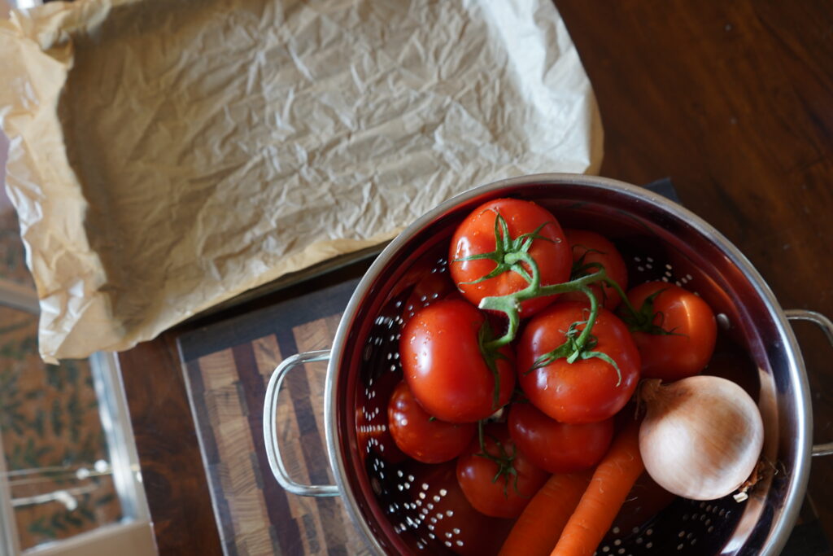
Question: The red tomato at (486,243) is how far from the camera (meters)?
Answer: around 0.539 meters

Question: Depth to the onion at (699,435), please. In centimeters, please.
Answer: around 54.0 centimeters

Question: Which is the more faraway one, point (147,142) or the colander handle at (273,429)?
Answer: point (147,142)

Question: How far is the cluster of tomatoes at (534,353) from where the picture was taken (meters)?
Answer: around 0.554 meters

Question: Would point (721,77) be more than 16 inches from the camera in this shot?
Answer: yes

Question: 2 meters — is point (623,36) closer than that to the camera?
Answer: yes

